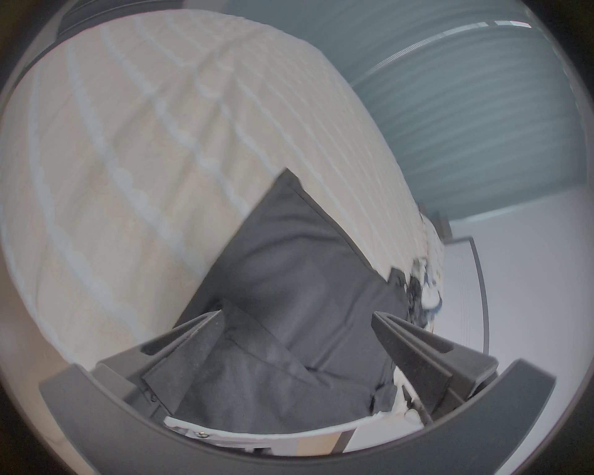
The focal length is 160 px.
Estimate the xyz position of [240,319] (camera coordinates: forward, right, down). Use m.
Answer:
(0.141, -0.054, 0.079)

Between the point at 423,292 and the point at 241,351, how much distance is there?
27.31 inches

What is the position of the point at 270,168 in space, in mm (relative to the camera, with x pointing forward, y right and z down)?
(208, -36, -95)

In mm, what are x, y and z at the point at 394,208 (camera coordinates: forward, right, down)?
(603, 408, -121)

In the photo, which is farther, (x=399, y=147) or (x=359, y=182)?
(x=399, y=147)

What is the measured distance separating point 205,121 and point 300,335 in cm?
28.6

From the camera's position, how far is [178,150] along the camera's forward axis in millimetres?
129

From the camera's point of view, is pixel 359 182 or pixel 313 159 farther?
pixel 359 182

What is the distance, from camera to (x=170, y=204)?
121 millimetres

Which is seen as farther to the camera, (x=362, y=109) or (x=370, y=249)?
(x=362, y=109)

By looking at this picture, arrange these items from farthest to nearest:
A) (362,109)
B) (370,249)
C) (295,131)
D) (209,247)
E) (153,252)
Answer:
(362,109), (370,249), (295,131), (209,247), (153,252)

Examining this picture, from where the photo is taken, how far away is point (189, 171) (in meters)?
0.135

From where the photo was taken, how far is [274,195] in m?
0.197

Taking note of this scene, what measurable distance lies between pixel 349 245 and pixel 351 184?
163 mm

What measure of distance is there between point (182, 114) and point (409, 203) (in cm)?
117.7

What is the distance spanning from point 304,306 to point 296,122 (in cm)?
32.0

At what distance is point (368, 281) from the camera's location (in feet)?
1.033

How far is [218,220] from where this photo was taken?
5.87 inches

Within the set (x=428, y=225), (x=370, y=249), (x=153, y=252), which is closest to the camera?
(x=153, y=252)

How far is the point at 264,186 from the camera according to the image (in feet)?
0.644

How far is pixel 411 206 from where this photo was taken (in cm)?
94.6

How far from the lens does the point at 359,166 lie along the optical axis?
1.390 feet

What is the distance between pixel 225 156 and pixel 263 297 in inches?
6.42
